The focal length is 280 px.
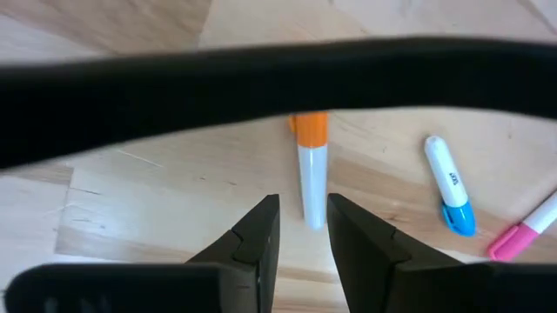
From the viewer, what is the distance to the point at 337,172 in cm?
13.9

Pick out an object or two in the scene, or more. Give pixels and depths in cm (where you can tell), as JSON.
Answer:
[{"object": "white orange-capped marker", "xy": [311, 170], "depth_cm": 12.4}, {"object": "blurred black bar", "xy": [278, 83]}, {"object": "pink-capped marker", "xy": [525, 234], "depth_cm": 20.7}]

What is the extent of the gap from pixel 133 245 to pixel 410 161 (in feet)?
0.469

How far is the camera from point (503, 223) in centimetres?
20.5

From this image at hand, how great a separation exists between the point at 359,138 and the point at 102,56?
10.6 cm

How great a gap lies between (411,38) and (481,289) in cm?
9.6

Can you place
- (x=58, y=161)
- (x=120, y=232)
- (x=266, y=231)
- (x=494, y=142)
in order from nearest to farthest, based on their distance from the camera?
(x=266, y=231) < (x=58, y=161) < (x=120, y=232) < (x=494, y=142)

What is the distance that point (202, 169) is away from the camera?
0.119 metres

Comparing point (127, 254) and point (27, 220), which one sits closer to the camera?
point (27, 220)

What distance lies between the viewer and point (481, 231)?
0.203 m

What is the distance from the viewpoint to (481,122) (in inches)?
5.85

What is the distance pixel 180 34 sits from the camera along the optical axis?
0.304 ft

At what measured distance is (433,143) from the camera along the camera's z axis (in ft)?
0.464

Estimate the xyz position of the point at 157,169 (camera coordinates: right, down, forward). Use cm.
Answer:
(-5.0, 0.4, 11.4)

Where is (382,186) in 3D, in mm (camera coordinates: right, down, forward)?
(55, 15, 152)

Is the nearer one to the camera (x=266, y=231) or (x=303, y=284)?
(x=266, y=231)

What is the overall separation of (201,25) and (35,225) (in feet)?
0.337

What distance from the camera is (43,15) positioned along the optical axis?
0.267ft
